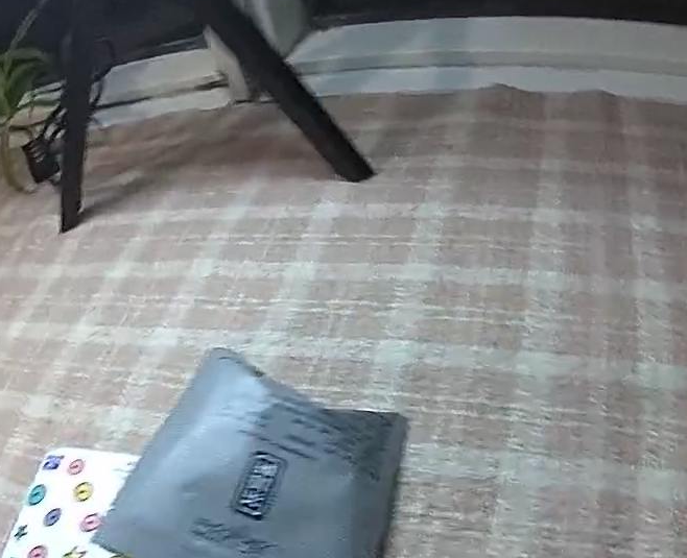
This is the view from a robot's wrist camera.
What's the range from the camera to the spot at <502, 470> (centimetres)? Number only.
17.5
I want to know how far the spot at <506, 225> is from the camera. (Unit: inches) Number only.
10.1
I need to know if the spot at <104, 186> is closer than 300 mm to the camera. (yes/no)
no
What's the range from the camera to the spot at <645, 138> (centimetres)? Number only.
29.1
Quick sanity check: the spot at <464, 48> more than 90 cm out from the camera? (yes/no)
no
